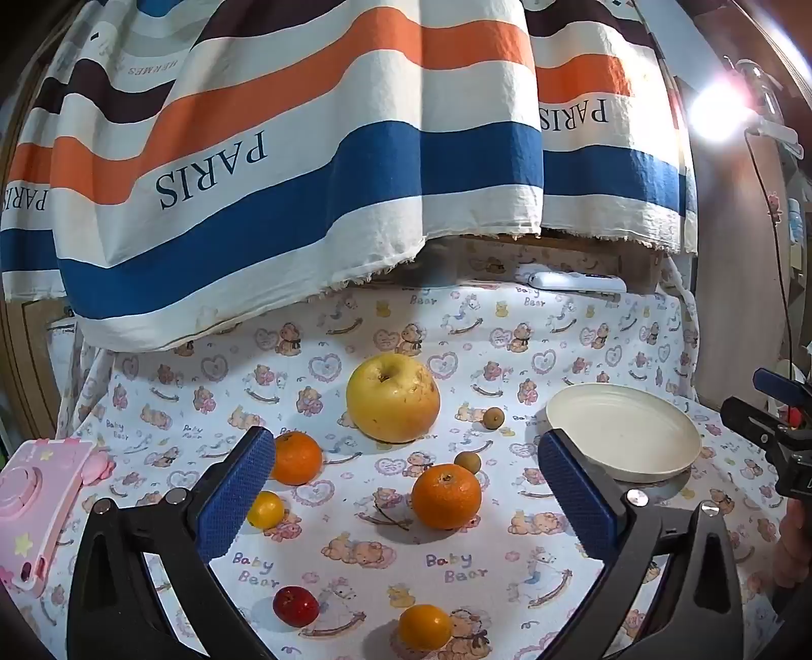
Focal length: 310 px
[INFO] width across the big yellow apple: 8.7cm.
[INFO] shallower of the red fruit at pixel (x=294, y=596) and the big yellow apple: The red fruit.
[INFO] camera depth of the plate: 25.5cm.
